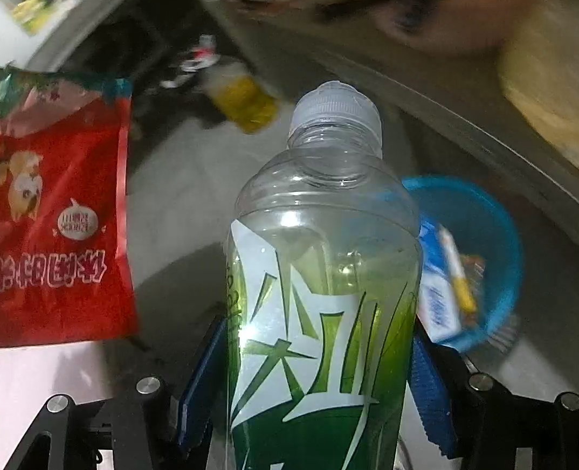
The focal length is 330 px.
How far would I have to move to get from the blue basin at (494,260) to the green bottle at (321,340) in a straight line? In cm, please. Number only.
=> 43
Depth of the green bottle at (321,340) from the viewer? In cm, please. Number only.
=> 8
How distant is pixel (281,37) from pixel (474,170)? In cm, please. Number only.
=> 53
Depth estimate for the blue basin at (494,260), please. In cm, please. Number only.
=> 41
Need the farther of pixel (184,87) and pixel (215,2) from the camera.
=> pixel (184,87)
